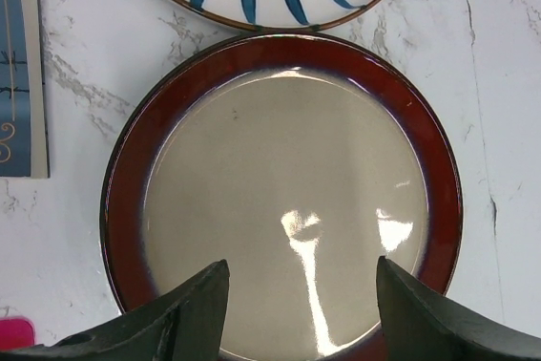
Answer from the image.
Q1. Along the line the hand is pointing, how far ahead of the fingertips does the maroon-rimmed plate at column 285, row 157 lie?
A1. ~80 millimetres.

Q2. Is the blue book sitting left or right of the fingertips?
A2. Left.

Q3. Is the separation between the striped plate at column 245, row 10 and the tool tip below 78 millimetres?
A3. No.

